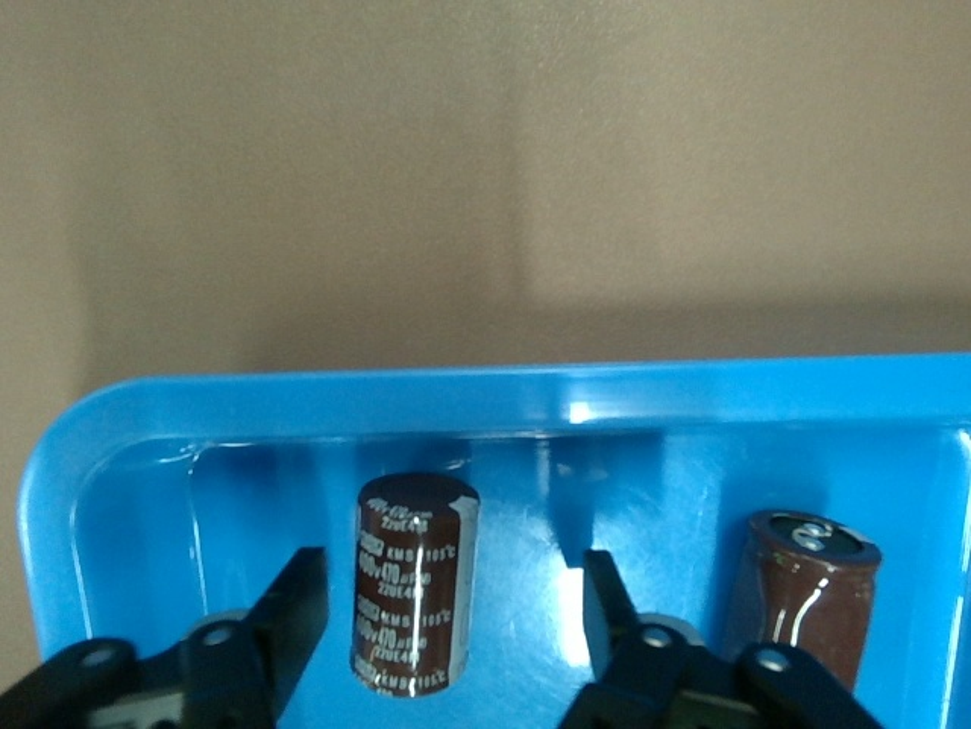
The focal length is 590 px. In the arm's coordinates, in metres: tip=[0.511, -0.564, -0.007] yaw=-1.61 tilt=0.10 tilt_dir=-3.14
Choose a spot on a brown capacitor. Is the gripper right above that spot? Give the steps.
Brown capacitor: at (413, 585)
Going straight down, the gripper lands at: (453, 593)
Error right in the image ≈ -0.007 m
Error up in the image ≈ 0.021 m
Image right, in the arm's axes = (cos(yaw), sin(yaw)) = (cos(-1.61), sin(-1.61)) = (-0.039, -0.999)
Image up, in the arm's axes = (-sin(yaw), cos(yaw)) = (0.999, -0.039)
Move = error right × image right + error up × image up = -0.007 × (-0.039, -0.999) + 0.021 × (0.999, -0.039) = (0.021, 0.006) m
Target = tip + move = (0.511, -0.564) + (0.021, 0.006) = (0.532, -0.558) m
Length of the move = √(0.021² + 0.006²) = 0.022 m
Lined up (within 0.02 m)? 0.022 ≥ 0.02, so no
